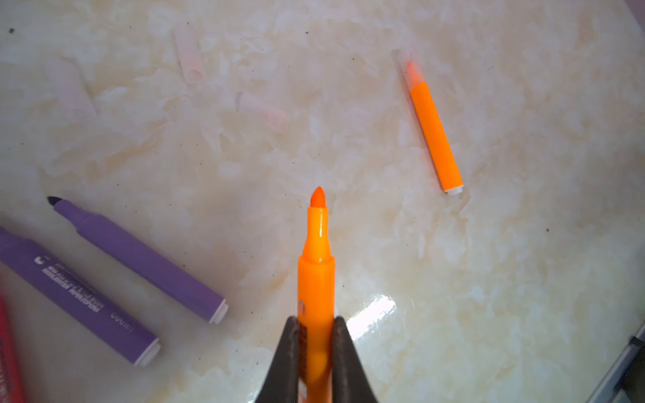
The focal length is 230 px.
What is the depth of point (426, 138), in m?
0.210
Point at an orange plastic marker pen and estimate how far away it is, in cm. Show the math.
Position in the image: (316, 262)
Edges: (297, 294), (334, 295)
Span in pixels = sqrt((334 - 297)^2 + (295 - 294)^2) = 37 px
Actual span ≈ 1.4 cm
Depth = focal length * actual span / span in pixels = 230 * 1.4 / 37 = 8.7 cm
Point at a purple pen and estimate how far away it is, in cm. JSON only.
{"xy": [95, 227], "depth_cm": 13.6}
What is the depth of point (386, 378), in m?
0.171
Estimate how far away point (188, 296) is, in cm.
14.0
